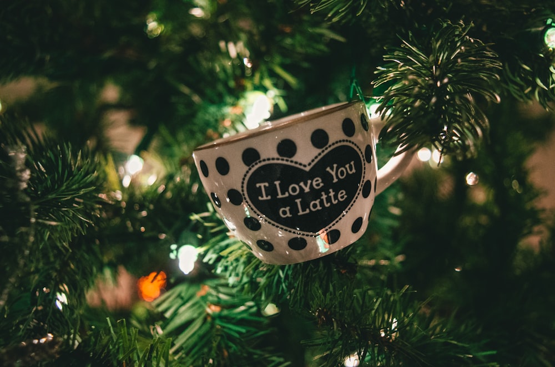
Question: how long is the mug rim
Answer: 0.075 m.

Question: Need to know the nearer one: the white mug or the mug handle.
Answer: The white mug.

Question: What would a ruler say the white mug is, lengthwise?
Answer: 0.083 m.

